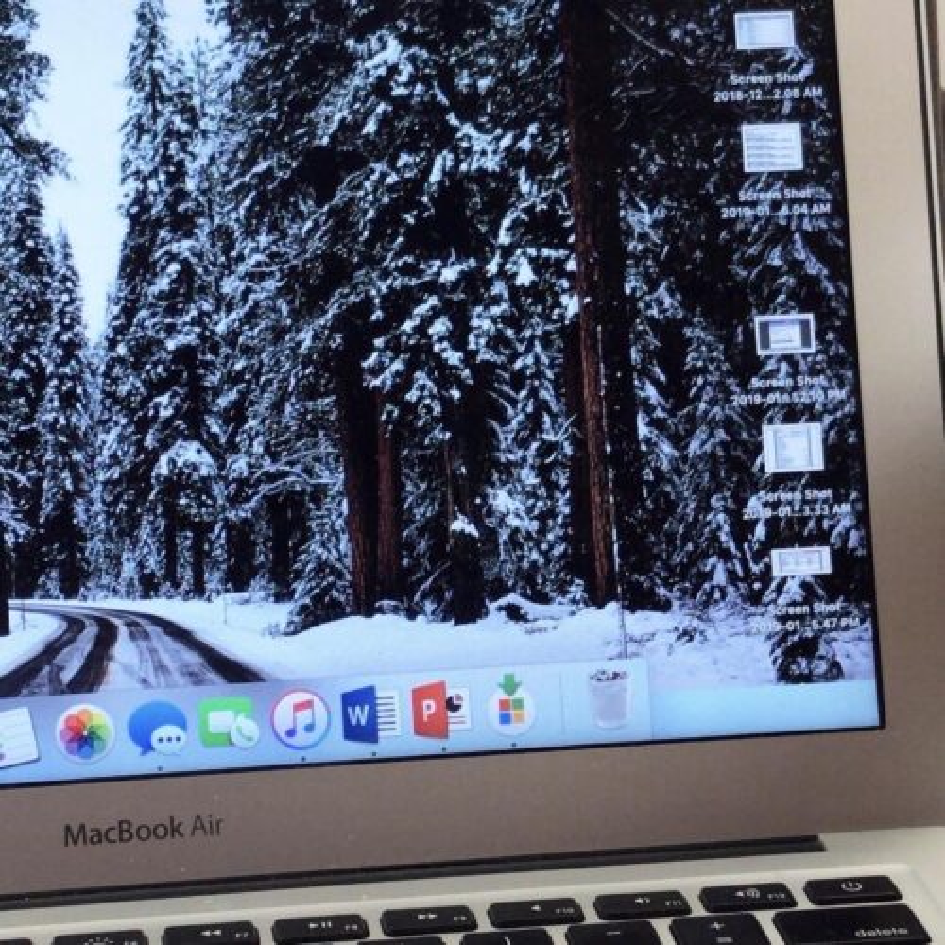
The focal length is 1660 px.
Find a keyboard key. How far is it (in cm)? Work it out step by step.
Position in the image: (851, 891)
Endpoints: (804, 891), (898, 891)
Size in the image = 898 - 804 = 94 px
Physical size ≈ 1.6 cm
Distance = focal length · physical size / size in the image = 1660 · 1.6 / 94 = 28.3 cm
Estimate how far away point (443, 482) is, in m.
0.306
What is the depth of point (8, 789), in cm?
29.6
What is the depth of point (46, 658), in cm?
29.7
